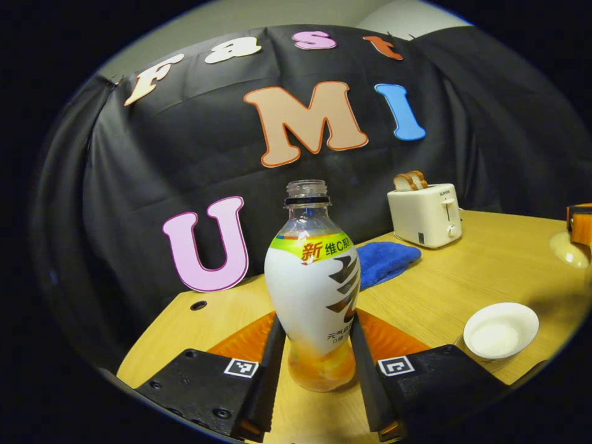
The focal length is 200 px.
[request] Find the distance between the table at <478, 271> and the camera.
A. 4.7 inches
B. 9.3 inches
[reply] B.
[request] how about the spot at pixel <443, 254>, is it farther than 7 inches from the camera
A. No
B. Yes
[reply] B.
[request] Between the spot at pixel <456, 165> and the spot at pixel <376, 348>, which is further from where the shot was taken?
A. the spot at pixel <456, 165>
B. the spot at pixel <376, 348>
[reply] A.
